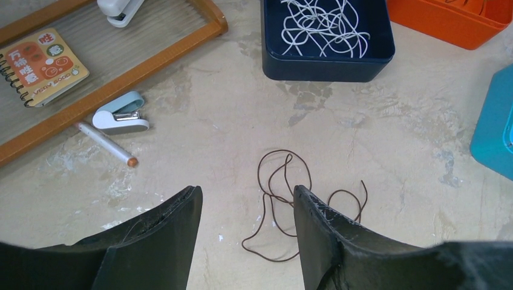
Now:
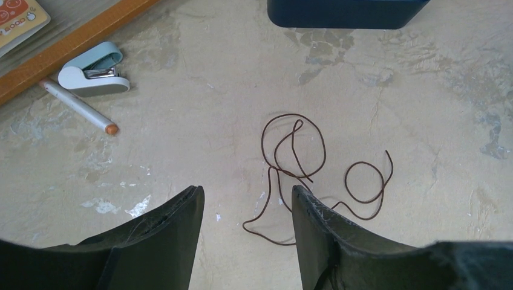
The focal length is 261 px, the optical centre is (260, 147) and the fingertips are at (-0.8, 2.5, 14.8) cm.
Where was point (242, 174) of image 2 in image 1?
[242, 200]
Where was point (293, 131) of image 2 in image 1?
[285, 164]
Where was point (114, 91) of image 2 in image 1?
[136, 130]
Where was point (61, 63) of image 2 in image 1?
[95, 108]
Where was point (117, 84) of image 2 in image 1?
[140, 125]
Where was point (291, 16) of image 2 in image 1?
[281, 71]
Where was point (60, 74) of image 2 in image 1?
[94, 116]
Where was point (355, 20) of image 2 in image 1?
[332, 75]
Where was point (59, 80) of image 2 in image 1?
[93, 121]
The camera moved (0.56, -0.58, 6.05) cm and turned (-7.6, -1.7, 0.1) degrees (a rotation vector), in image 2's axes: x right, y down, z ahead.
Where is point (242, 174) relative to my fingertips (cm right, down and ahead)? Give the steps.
Match in image 1: (242, 200)
Lens distortion: small
With the camera's turn undone = (242, 200) rotated by (7.6, 1.7, -0.1) degrees = (250, 165)
Parallax in y = 165 − 174 = -9 px, too small to triangulate
Depth ≈ 29.4 cm
Right of the camera = (x − centre x) × depth / focal length = (242 − 260) × 29.4 / 261 = -2.0 cm
Down from the camera = (y − centre y) × depth / focal length = (174 − 147) × 29.4 / 261 = 3.0 cm
From the fingertips = (right, down, depth) − fingertips = (-2.0, 3.0, 29.4) − (-0.8, 2.5, 14.8) = (-1.2, 0.5, 14.6) cm
Between the fingers? no
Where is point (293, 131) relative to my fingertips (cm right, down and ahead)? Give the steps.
Match in image 1: (285, 164)
Lens distortion: small
With the camera's turn undone = (285, 164) rotated by (7.6, 1.7, -0.1) degrees = (293, 129)
Parallax in y = 129 − 131 = -2 px, too small to triangulate
Depth ≈ 30.3 cm
Right of the camera = (x − centre x) × depth / focal length = (293 − 260) × 30.3 / 261 = 3.8 cm
Down from the camera = (y − centre y) × depth / focal length = (131 − 147) × 30.3 / 261 = -1.9 cm
From the fingertips = (right, down, depth) − fingertips = (3.8, -1.9, 30.3) − (-0.8, 2.5, 14.8) = (4.6, -4.4, 15.5) cm
Between the fingers? no
